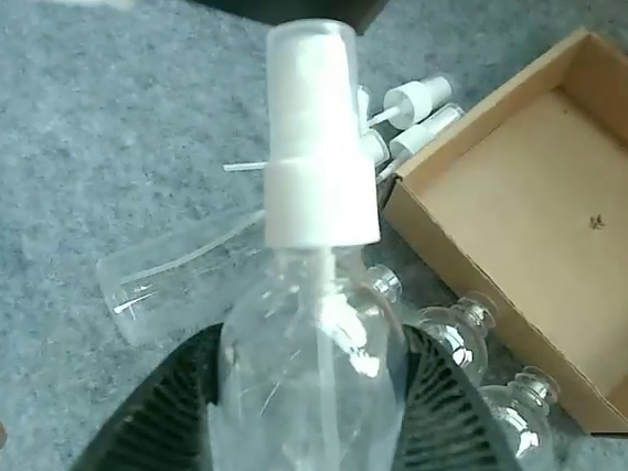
For the spot at <392, 430> and the spot at <497, 210>, whose distance to the camera is larger? The spot at <497, 210>.
Quick one: the spot at <397, 189> or the spot at <572, 149>, which is farther out from the camera? The spot at <572, 149>.
Which lies at a shorter distance from the camera: the spot at <434, 466> or the spot at <318, 45>? The spot at <434, 466>.
Compute the depth of the spot at <381, 330> in camera coordinates. (Unit: inches) Round it. 4in.
The spot at <397, 189> from the spot at <434, 466>, distance? (Unit: inches) Round it. 6in.
Tell me the distance between the spot at <381, 330> and the spot at <572, 149>. (Unit: inches) Round it. 9in.
